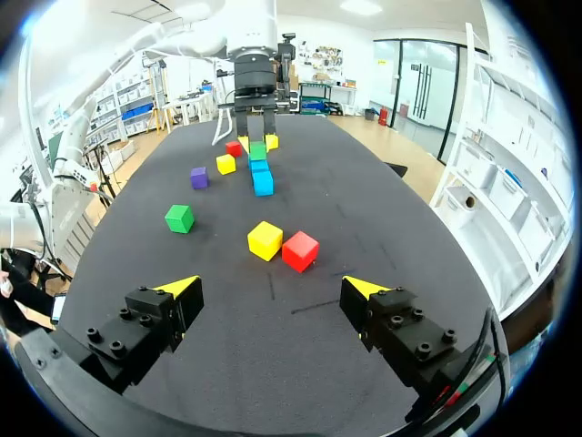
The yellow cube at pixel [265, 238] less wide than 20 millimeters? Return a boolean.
false
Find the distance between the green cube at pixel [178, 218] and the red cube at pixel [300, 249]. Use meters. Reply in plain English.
Measured point to point, the green cube at pixel [178, 218] and the red cube at pixel [300, 249] are 0.168 meters apart.
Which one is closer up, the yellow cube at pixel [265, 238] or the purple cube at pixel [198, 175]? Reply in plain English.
Between the yellow cube at pixel [265, 238] and the purple cube at pixel [198, 175], the one that comes first in depth is the yellow cube.
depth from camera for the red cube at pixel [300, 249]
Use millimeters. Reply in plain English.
The red cube at pixel [300, 249] sits 203 millimeters from the camera.
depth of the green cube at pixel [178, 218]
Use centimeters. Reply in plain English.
The distance from the camera to the green cube at pixel [178, 218] is 24.0 centimeters.
